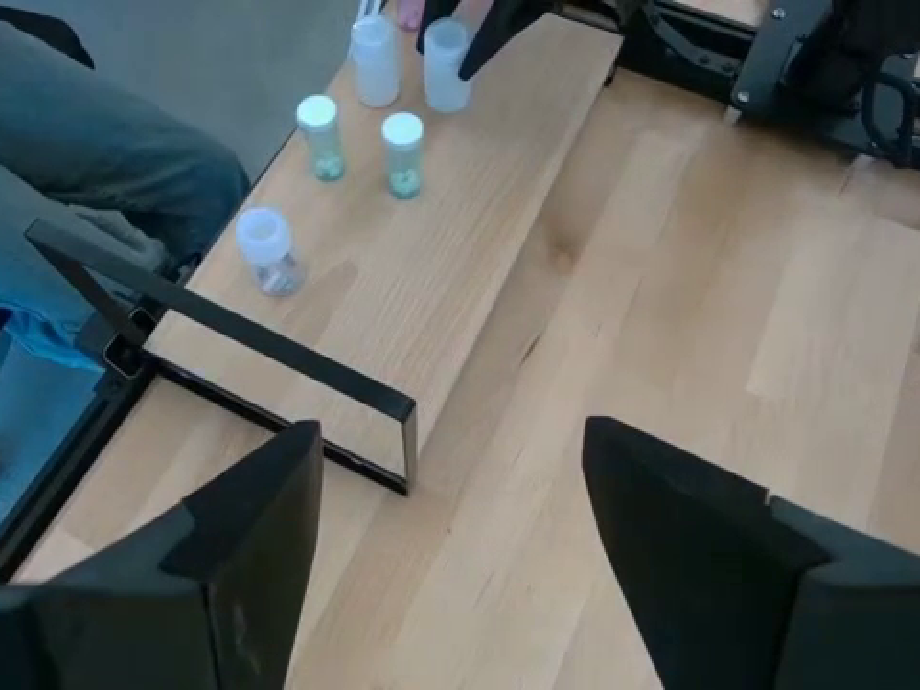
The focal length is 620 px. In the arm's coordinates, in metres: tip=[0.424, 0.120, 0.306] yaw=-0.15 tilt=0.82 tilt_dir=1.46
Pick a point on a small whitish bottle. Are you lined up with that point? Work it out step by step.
Small whitish bottle: pixel (401, 125)
Going straight down, the gripper lands at: (447, 591)
Gap right in the image ≈ -0.025 m
Gap up in the image ≈ 0.269 m
Image right, in the arm's axes = (cos(yaw), sin(yaw)) = (cos(-0.15), sin(-0.15)) = (0.989, -0.149)
Image up, in the arm's axes = (-sin(yaw), cos(yaw)) = (0.149, 0.989)
Move = gap right * image right + gap up * image up = -0.025 * (0.989, -0.149) + 0.269 * (0.149, 0.989) = (0.015, 0.270) m
New position = tip + move = (0.424, 0.120) + (0.015, 0.270) = (0.439, 0.390) m
Length of the move = sqrt(0.015^2 + 0.270^2) = 0.270 m
Lined up (within 0.02 m)? 0.270 >= 0.02, so no
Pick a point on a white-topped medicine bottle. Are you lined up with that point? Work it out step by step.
White-topped medicine bottle: pixel (372, 35)
Going straight down, the gripper lands at: (447, 591)
Gap right in the image ≈ -0.046 m
Gap up in the image ≈ 0.356 m
Image right, in the arm's axes = (cos(yaw), sin(yaw)) = (cos(-0.15), sin(-0.15)) = (0.989, -0.149)
Image up, in the arm's axes = (-sin(yaw), cos(yaw)) = (0.149, 0.989)
Move = gap right * image right + gap up * image up = -0.046 * (0.989, -0.149) + 0.356 * (0.149, 0.989) = (0.008, 0.359) m
New position = tip + move = (0.424, 0.120) + (0.008, 0.359) = (0.432, 0.479) m
Length of the move = sqrt(0.008^2 + 0.359^2) = 0.359 m
Lined up (within 0.02 m)? 0.359 >= 0.02, so no
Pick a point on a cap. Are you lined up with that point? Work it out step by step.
Cap: pixel (261, 227)
Going straight down, the gripper lands at: (447, 591)
Gap right in the image ≈ -0.108 m
Gap up in the image ≈ 0.195 m
Image right, in the arm's axes = (cos(yaw), sin(yaw)) = (cos(-0.15), sin(-0.15)) = (0.989, -0.149)
Image up, in the arm's axes = (-sin(yaw), cos(yaw)) = (0.149, 0.989)
Move = gap right * image right + gap up * image up = -0.108 * (0.989, -0.149) + 0.195 * (0.149, 0.989) = (-0.078, 0.209) m
New position = tip + move = (0.424, 0.120) + (-0.078, 0.209) = (0.346, 0.329) m
Length of the move = sqrt((-0.078)^2 + 0.209^2) = 0.223 m
Lined up (within 0.02 m)? 0.223 >= 0.02, so no
